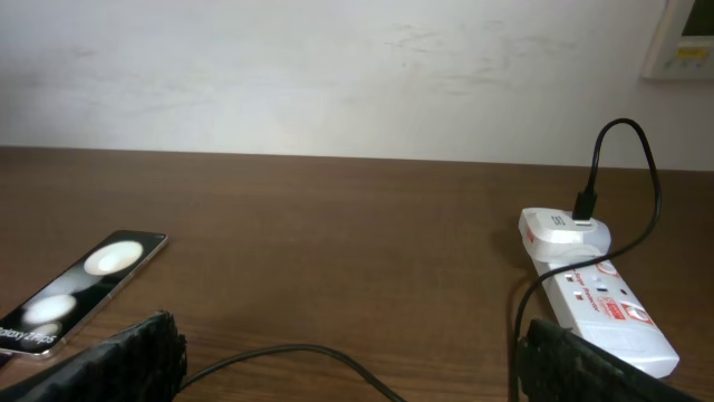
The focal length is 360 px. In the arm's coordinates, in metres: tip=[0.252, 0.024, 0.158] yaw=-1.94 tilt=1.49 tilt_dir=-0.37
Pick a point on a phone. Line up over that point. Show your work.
Phone: at (40, 324)
Spot straight below the gripper: below the image
Offset right in the image ≈ -0.274 m
Offset up in the image ≈ 0.150 m
Image right, in the arm's axes = (cos(yaw), sin(yaw)) = (cos(-1.94), sin(-1.94)) = (-0.361, -0.933)
Image up, in the arm's axes = (-sin(yaw), cos(yaw)) = (0.933, -0.361)
Move = offset right · image right + offset up · image up = -0.274 · (-0.361, -0.933) + 0.150 · (0.933, -0.361) = (0.239, 0.201) m
New position = tip + move = (0.252, 0.024) + (0.239, 0.201) = (0.491, 0.225) m
Distance to move = √(0.239² + 0.201²) = 0.312 m
Already lined up (within 0.02 m)? 0.312 ≥ 0.02, so no
